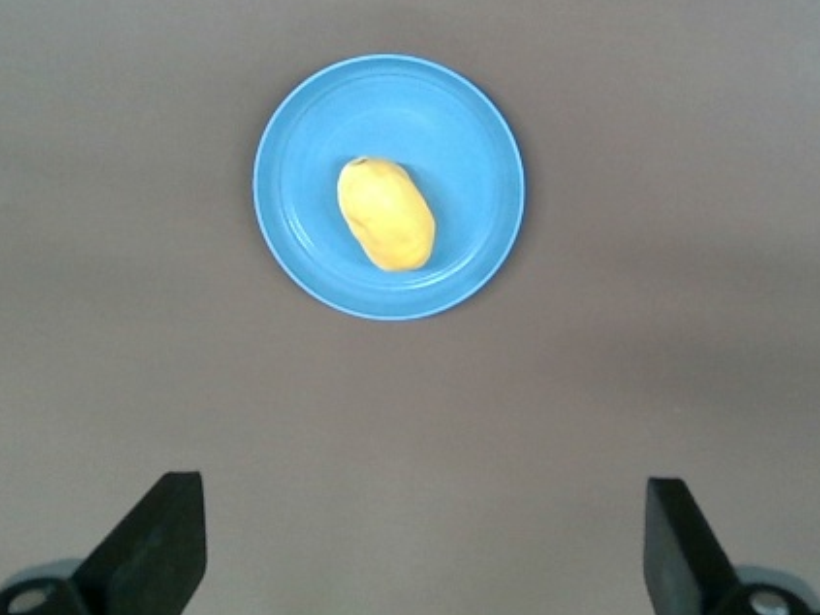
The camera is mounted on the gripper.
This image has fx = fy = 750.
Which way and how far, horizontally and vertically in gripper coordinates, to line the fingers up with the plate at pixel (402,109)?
Left 44 millimetres and up 95 millimetres.

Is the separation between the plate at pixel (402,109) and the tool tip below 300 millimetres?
No.

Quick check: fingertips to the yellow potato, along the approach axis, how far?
About 363 millimetres.

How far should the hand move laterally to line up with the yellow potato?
Left 50 millimetres.

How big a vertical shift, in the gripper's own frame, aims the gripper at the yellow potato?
Up 21 millimetres.

